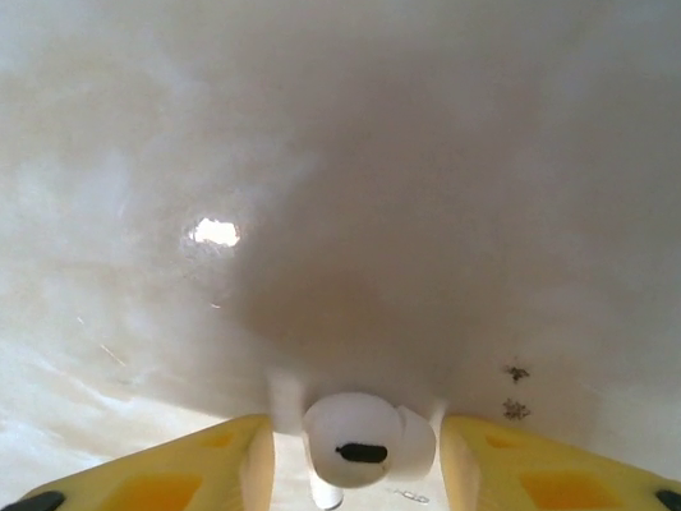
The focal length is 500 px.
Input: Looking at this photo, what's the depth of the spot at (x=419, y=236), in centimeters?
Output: 7.4 centimeters
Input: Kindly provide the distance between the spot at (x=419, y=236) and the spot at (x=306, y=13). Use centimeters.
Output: 3.4 centimeters
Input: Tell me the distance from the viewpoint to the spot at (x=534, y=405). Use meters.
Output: 0.084 meters
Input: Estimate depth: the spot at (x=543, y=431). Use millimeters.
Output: 86 millimeters
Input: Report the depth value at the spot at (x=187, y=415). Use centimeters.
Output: 10.2 centimeters
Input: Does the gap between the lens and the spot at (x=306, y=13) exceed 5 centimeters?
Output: yep
